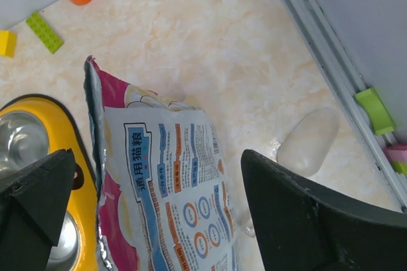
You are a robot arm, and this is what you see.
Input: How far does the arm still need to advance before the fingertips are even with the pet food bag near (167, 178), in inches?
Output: 2.0 inches
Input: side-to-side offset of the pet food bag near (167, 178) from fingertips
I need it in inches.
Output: 0.3 inches right
